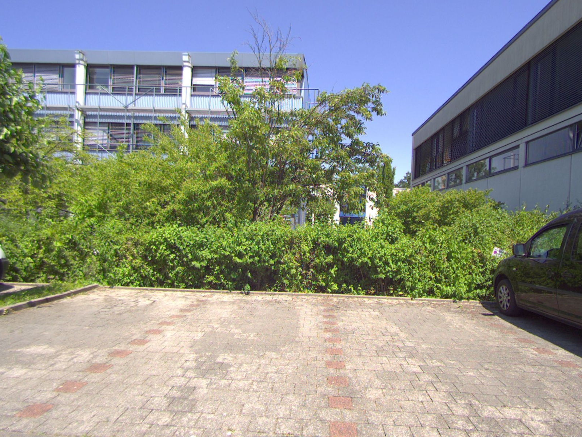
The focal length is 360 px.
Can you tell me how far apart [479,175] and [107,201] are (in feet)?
55.3

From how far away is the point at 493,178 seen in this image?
16614mm

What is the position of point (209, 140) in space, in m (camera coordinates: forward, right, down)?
(10.11, -2.31, -2.10)

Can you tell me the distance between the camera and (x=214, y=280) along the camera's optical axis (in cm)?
784

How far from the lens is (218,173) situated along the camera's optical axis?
944 cm

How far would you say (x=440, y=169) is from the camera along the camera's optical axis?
78.7ft

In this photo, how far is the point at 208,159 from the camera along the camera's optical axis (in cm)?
890

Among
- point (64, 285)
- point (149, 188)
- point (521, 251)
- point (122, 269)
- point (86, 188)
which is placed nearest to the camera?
point (521, 251)

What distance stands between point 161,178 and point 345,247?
4.54m

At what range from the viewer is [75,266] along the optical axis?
8.16m

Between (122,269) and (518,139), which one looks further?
(518,139)

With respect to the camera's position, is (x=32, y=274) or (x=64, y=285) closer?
(x=64, y=285)

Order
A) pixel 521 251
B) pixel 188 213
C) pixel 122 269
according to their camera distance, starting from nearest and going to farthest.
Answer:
pixel 521 251, pixel 122 269, pixel 188 213

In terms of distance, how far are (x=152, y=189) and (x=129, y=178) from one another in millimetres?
601

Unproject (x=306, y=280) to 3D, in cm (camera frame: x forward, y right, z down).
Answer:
(789, 33, 132)

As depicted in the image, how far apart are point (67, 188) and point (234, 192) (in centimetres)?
503

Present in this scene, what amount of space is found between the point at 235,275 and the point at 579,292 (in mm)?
5795

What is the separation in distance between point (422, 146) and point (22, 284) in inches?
1087

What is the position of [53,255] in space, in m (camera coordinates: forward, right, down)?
(7.97, -5.28, 0.80)

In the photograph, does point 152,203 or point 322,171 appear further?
point 322,171

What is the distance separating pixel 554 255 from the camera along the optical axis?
501 centimetres

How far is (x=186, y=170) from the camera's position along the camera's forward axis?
356 inches

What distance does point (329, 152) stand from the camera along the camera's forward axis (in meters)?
10.4
